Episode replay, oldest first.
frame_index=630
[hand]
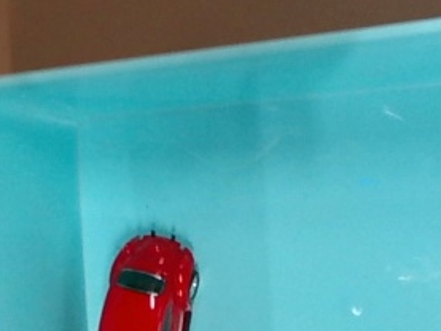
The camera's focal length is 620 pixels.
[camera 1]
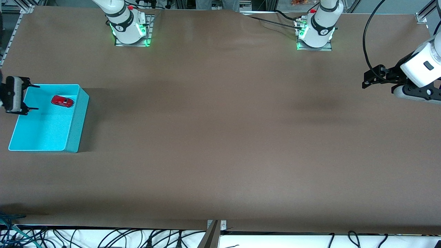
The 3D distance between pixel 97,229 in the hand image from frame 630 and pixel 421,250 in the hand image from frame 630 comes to 17.2 cm.
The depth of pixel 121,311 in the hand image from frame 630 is 30.9 cm.
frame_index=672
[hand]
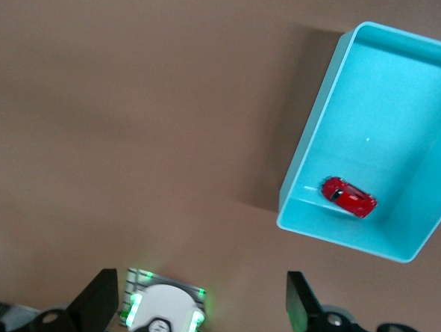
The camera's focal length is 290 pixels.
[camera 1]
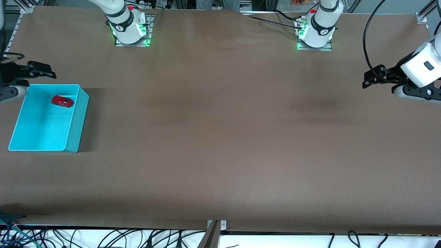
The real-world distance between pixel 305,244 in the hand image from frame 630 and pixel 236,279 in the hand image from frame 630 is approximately 4.1 cm.
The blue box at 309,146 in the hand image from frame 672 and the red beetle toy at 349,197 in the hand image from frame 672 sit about 16.5 cm from each other.
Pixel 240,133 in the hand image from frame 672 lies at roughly 49.0 cm from the camera.
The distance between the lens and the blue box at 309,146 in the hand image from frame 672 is 38.9 cm.
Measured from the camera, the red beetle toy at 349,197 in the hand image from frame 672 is 49.1 cm away.
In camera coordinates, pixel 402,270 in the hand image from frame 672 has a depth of 56.8 cm.
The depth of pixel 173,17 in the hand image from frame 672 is 42.8 cm.
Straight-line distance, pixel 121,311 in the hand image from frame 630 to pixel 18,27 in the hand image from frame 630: 18.5 cm.
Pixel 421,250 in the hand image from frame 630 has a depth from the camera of 31.2 cm.
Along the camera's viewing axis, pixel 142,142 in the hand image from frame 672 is 51.6 cm out.
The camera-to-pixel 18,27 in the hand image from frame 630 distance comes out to 36.8 cm.
